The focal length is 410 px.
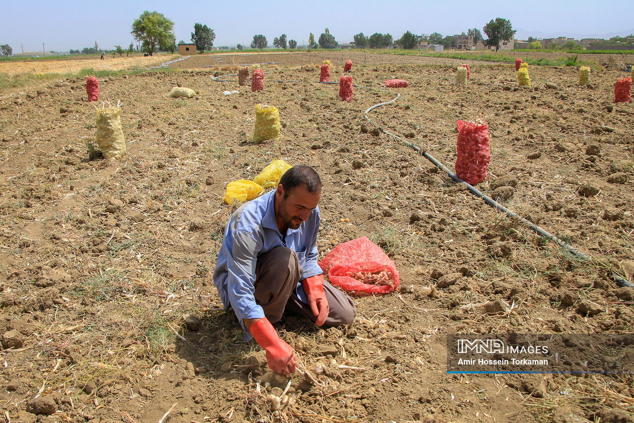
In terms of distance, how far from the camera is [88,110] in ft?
32.1

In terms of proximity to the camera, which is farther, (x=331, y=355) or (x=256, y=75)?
(x=256, y=75)

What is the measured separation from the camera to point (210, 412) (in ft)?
7.54

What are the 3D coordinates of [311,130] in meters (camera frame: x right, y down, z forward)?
(-0.10, -1.54, 7.78)

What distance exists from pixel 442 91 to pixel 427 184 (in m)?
7.32

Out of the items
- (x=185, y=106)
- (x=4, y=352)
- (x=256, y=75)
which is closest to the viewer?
(x=4, y=352)

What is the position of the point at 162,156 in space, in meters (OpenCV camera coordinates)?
(-2.45, -0.86, 6.46)

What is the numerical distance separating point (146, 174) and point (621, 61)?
25.9 m

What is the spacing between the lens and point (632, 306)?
282 cm

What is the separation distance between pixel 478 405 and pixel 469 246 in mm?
1931

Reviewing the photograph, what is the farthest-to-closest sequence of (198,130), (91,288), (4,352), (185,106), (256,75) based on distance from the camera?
1. (256,75)
2. (185,106)
3. (198,130)
4. (91,288)
5. (4,352)

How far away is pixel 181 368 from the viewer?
262 cm

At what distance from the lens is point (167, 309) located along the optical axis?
10.4 ft

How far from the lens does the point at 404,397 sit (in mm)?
2346

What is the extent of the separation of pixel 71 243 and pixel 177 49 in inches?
3109

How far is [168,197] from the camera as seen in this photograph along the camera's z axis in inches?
203

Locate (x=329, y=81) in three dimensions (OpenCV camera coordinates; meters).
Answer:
(0.43, -4.45, 13.99)

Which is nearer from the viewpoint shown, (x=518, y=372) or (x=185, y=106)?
(x=518, y=372)

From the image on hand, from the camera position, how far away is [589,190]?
471cm

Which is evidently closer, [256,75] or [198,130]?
[198,130]

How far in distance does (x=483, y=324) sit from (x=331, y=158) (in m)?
3.91

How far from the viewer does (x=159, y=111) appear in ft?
31.1

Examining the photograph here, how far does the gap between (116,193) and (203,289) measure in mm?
2562
